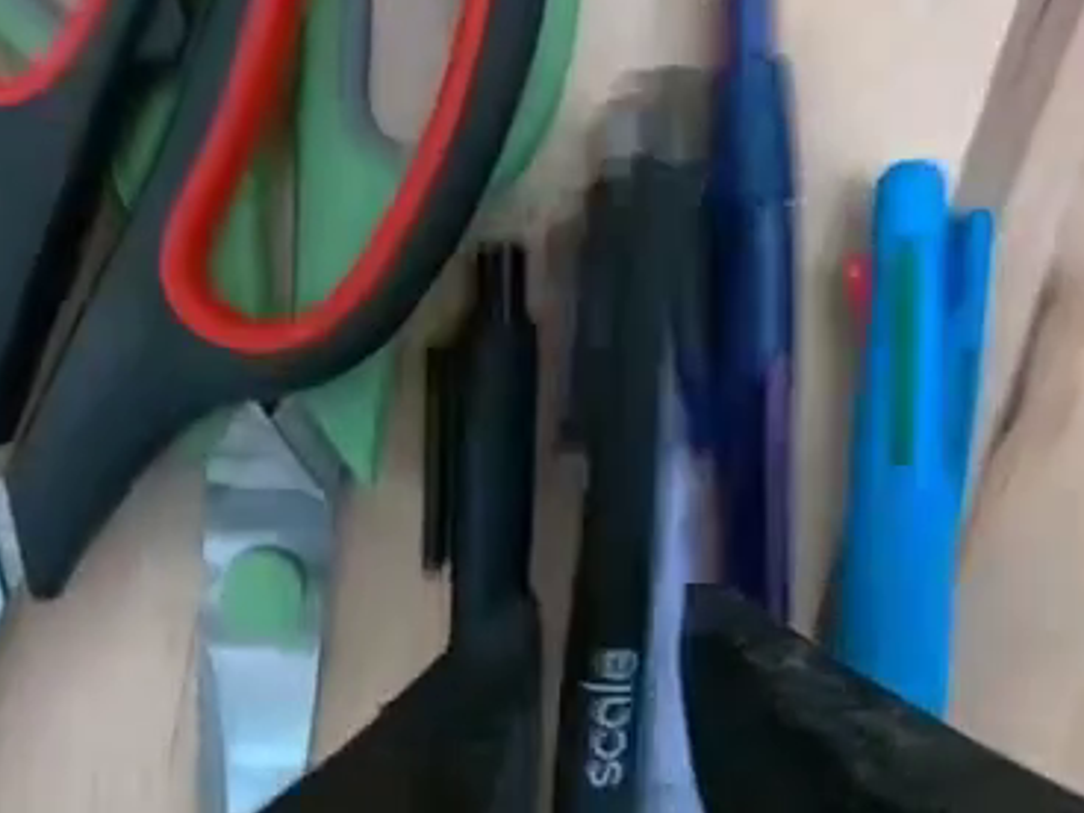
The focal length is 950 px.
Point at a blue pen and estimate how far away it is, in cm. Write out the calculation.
Pixel: (929, 301)
Endpoints: (856, 429), (971, 441)
Apparent span = sqrt((971 - 856)^2 + (441 - 429)^2) = 116 px
True span: about 1.3 cm
Depth = focal length * true span / apparent span = 950 * 1.3 / 116 = 10.6 cm
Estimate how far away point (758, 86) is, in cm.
11.3
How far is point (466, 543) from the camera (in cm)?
11.5
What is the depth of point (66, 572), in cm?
11.1
